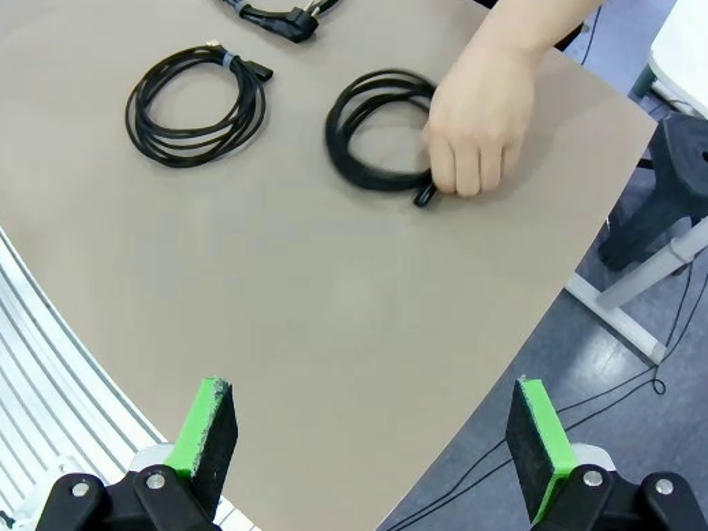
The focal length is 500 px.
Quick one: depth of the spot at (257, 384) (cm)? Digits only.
39.9
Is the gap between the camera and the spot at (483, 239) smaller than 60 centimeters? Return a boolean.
True
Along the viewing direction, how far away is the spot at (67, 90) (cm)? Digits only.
52.1
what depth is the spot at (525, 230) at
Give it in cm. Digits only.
44.3
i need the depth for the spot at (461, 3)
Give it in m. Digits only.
0.554
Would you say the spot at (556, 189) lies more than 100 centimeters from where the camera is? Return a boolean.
False
